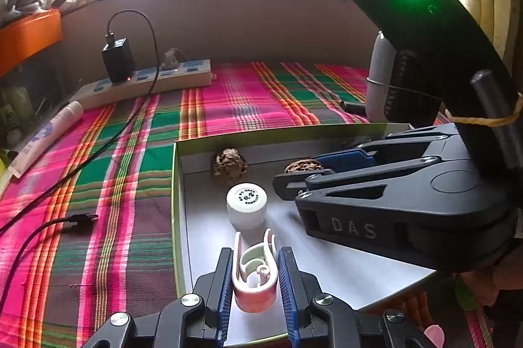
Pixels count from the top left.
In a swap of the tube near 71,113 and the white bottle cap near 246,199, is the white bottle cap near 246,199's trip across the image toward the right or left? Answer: Left.
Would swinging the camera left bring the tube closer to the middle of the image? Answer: Yes.
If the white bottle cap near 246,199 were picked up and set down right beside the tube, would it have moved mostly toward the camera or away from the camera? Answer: Away from the camera.
